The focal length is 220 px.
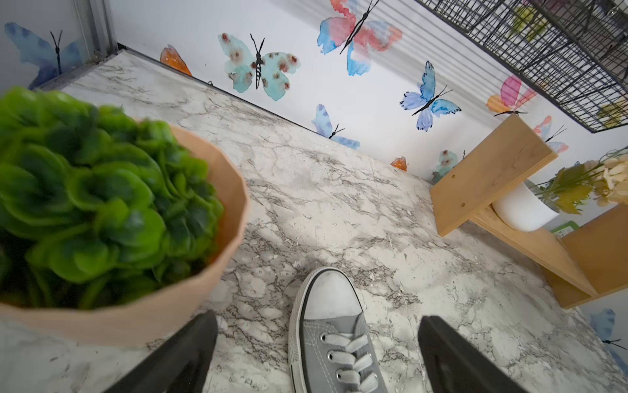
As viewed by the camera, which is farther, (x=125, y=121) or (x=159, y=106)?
(x=159, y=106)

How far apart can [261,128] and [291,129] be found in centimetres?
6.6

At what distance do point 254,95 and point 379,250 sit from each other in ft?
1.276

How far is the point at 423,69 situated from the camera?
0.445 m

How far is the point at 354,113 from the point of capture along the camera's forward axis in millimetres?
503

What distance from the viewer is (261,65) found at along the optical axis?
1.432 feet

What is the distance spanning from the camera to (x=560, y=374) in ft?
1.212

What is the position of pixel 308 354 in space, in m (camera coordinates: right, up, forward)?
(-0.007, -0.136, 0.207)

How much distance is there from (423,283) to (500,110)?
16.96 inches

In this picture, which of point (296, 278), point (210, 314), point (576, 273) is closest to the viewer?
point (210, 314)

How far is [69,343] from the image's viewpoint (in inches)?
6.58

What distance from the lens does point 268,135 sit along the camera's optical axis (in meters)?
0.422

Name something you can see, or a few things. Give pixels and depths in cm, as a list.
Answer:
- shoe (335, 347): 21.7 cm

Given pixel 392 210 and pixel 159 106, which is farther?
pixel 392 210

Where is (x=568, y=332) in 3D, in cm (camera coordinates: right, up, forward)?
(51.8, -25.4, 45.0)

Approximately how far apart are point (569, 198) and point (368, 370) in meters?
0.468

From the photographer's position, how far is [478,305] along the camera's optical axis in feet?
1.259

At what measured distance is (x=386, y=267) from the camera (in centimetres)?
34.8
